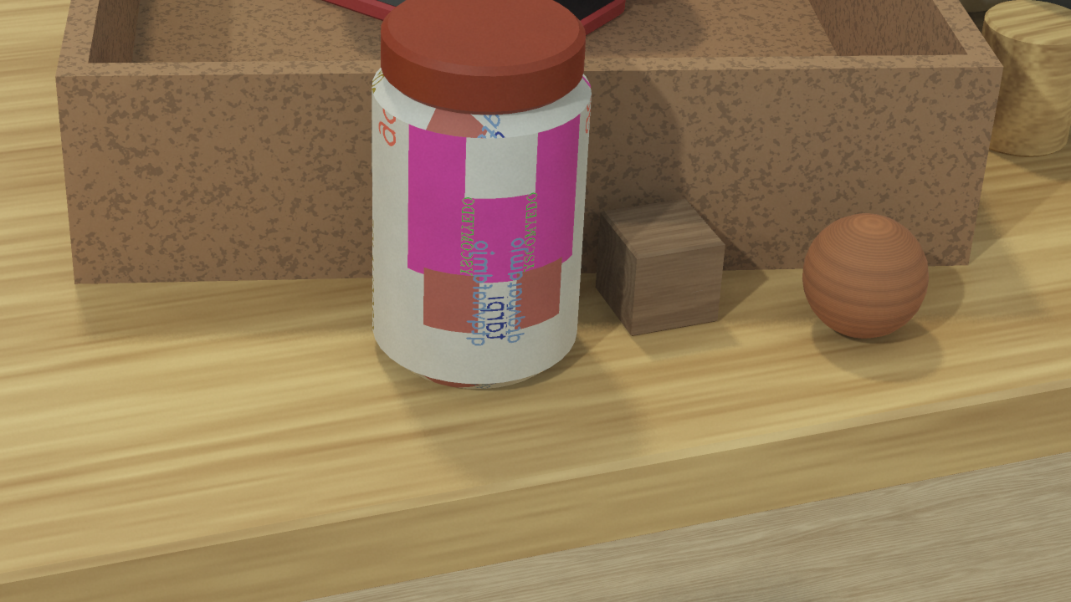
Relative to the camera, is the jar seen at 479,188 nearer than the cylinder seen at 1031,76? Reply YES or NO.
YES

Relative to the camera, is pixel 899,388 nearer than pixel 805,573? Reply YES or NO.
YES

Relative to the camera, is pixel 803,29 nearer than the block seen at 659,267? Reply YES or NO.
NO

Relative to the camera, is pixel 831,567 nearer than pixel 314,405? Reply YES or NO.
NO

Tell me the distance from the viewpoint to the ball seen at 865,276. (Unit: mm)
639 mm

